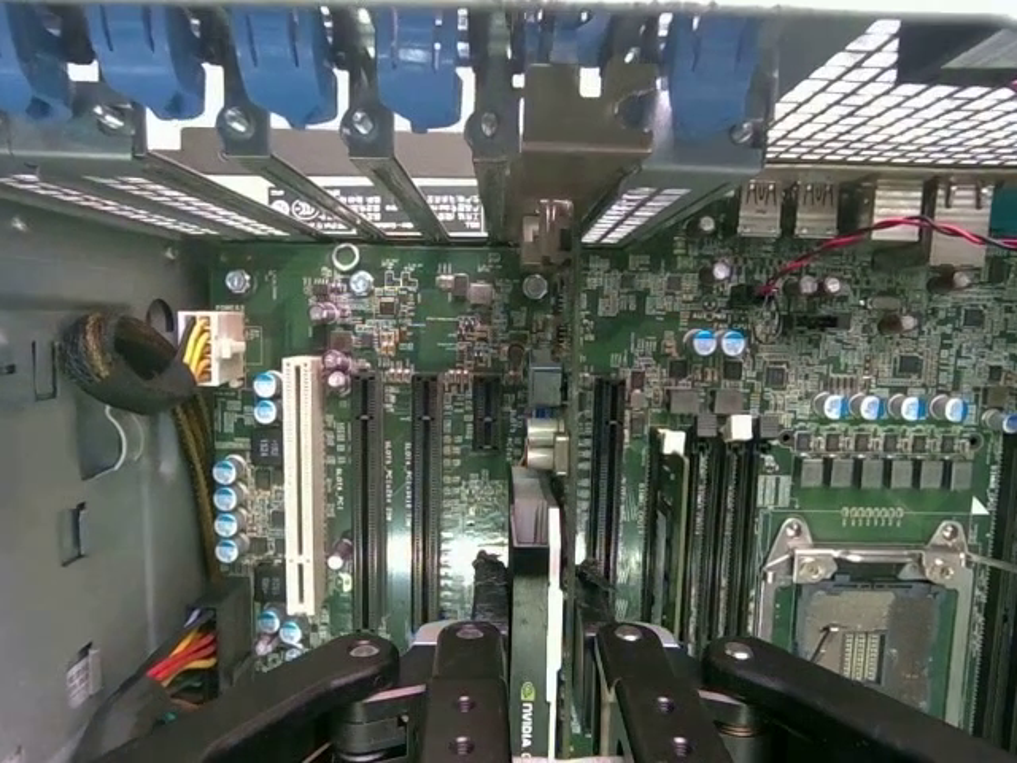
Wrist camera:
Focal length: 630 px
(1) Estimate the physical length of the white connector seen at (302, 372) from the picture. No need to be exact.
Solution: It's about 9 cm long.
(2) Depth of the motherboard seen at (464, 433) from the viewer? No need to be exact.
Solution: About 22 cm from the camera.
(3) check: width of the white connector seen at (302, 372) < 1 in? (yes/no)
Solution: Yes
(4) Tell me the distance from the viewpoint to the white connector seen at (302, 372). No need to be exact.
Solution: Depth: 20 cm.
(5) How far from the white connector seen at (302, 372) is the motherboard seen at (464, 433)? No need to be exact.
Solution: Roughly 6 cm.
